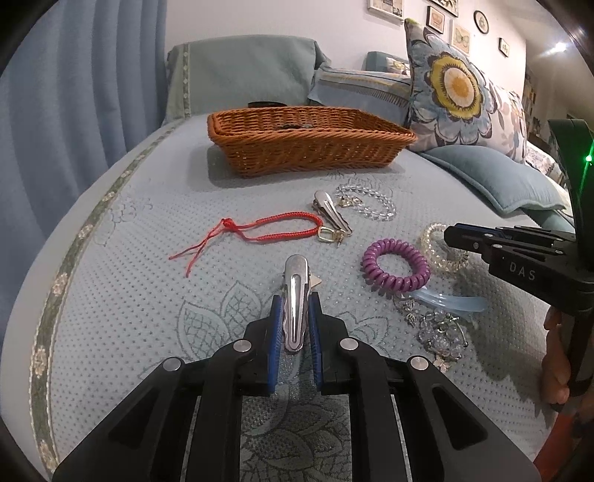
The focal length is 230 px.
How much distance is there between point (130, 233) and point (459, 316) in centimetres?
29.5

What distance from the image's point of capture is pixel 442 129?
1.376 ft

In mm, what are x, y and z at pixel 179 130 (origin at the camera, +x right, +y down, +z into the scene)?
(-365, -358, 580)

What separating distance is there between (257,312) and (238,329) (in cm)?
1.6

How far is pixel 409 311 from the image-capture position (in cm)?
13.5

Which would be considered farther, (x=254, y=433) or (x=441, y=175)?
(x=441, y=175)

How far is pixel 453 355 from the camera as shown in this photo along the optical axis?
0.108m

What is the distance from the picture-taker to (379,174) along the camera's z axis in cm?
29.9

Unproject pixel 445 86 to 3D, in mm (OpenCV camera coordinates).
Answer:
(355, -378, 357)

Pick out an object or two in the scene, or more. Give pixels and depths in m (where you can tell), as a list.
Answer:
- brown wicker basket (307, 148): 0.250 m
- silver hair clip (296, 270): 0.138 m
- red cord bracelet (274, 228)
- clear bead bracelet (371, 202)
- purple coil tie (395, 268)

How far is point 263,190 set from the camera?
0.243m

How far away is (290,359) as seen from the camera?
0.113 meters

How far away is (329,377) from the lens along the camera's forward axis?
2.43 inches

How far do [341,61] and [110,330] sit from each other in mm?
1641

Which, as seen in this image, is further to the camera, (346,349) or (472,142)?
(472,142)

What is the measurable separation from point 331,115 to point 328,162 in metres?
0.186

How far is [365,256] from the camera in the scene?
0.162 meters

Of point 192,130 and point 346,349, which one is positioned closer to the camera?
point 346,349
